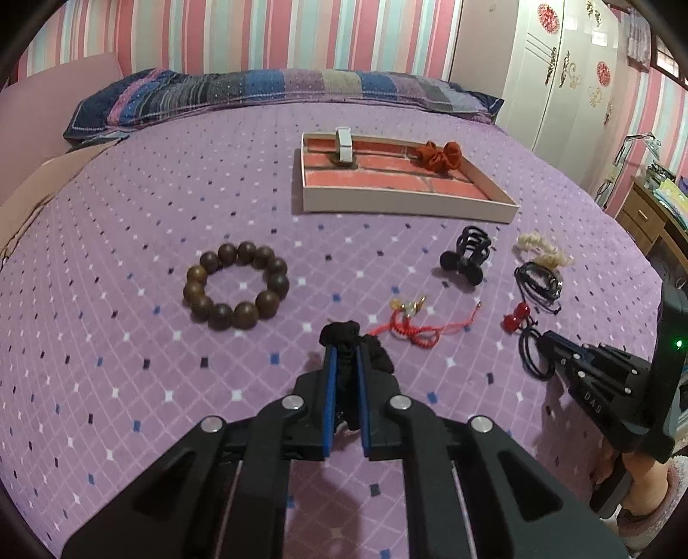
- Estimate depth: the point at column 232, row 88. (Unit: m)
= 0.791
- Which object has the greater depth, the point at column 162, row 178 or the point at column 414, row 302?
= point at column 162, row 178
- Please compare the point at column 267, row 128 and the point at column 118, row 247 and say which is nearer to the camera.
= point at column 118, row 247
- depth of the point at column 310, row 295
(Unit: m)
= 0.225
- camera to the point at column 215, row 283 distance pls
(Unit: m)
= 0.221
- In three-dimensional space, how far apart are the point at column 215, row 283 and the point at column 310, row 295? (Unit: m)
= 0.089
